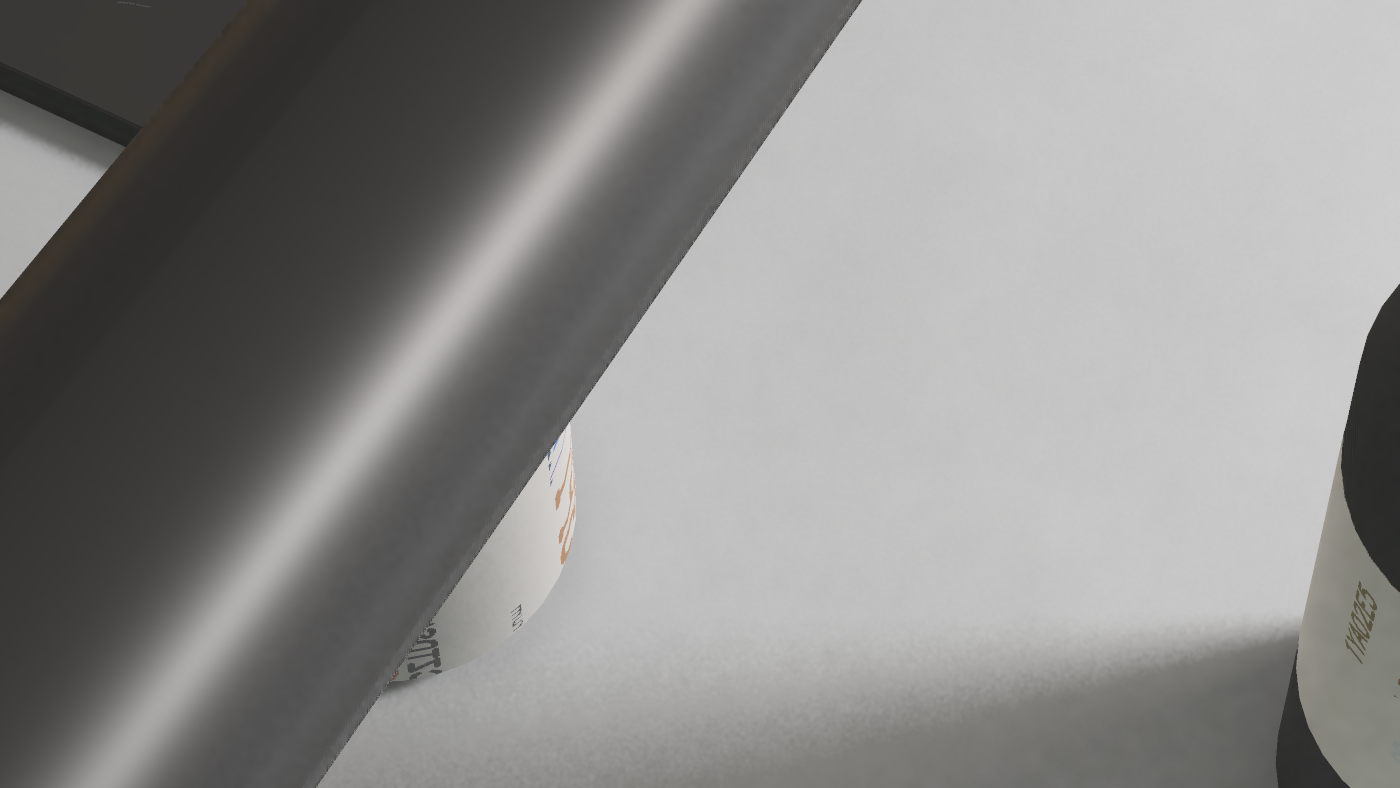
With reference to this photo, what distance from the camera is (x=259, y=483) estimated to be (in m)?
0.39

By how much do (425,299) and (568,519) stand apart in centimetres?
47.1

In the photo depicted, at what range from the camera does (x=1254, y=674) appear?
0.88 metres

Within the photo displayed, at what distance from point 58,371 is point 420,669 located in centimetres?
48.1

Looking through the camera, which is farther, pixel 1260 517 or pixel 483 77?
pixel 1260 517

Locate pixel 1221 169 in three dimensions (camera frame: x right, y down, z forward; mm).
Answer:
(94, -40, 919)

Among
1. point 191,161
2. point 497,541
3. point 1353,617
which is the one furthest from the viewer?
point 497,541

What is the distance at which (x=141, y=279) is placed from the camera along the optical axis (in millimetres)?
396

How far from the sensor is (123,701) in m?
0.37

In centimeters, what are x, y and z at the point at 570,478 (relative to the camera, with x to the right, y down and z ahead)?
(-2.2, 1.4, 86.6)

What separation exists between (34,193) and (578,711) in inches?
5.58

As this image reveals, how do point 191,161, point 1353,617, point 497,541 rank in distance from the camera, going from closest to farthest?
point 191,161 < point 1353,617 < point 497,541

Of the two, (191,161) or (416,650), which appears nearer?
(191,161)

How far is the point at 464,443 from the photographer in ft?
1.32

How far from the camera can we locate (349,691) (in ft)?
1.29

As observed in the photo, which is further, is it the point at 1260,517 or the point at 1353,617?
the point at 1260,517

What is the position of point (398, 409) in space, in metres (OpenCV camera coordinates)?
(-0.023, 0.001, 0.397)

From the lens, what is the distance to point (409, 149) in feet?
1.34

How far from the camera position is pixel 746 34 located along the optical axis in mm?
437

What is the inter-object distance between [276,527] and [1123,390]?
1.724ft

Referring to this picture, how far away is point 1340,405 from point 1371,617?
13.1cm

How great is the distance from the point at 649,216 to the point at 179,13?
512mm

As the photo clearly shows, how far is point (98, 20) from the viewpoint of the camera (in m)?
0.93
